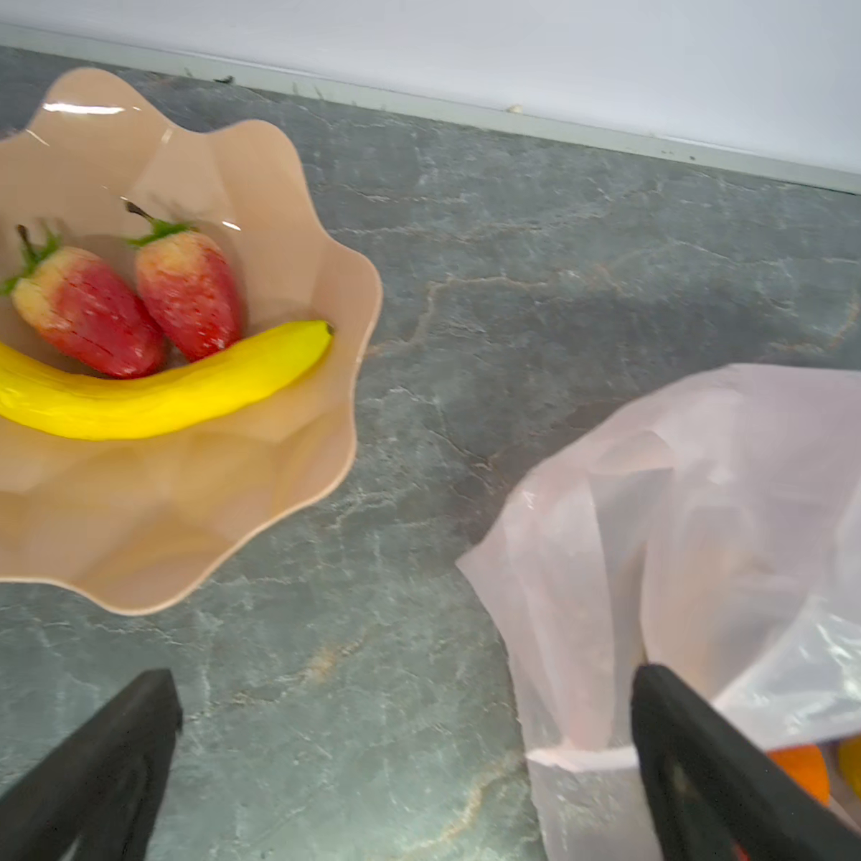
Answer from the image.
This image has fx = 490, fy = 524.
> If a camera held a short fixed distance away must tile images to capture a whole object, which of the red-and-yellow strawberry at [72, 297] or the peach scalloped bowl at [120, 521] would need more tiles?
The peach scalloped bowl
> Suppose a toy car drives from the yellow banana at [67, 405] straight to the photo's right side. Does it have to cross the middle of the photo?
Yes
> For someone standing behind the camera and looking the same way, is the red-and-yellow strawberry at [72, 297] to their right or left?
Left
